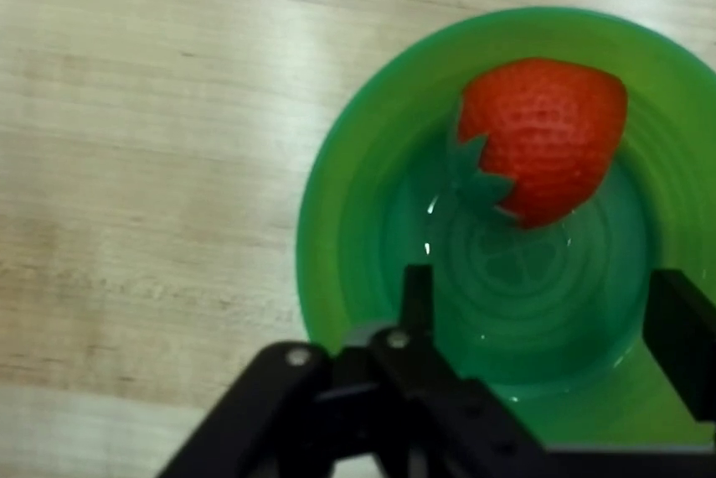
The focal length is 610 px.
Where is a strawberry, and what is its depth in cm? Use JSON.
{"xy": [544, 106], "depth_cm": 14.6}
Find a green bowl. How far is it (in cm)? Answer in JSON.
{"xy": [540, 289], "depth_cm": 19.3}
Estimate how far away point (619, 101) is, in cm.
15.5
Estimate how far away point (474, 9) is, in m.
0.193
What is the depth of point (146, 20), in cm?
19.2
